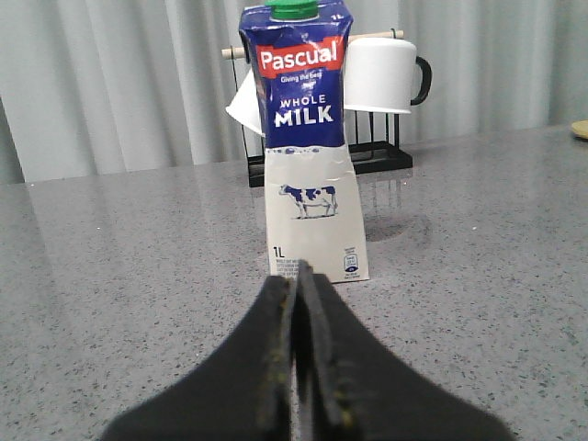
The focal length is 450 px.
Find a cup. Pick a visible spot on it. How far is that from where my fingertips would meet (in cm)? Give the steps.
Where the fingertips would meet: at (293, 330), depth: about 11.6 cm
Cup: at (380, 63), depth: about 54.8 cm
Ahead = object depth - fingertip depth = 54.8 - 11.6 = 43.2 cm
Right of the fingertips: about 10.4 cm
Down from the fingertips: about -20.0 cm
Total distance = sqrt(ahead^2 + right^2 + down^2) = sqrt(43.2^2 + 10.4^2 + (-20.0)^2) = 48.7 cm
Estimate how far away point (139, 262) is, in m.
0.417
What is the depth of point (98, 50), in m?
0.707
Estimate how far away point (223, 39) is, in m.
0.733
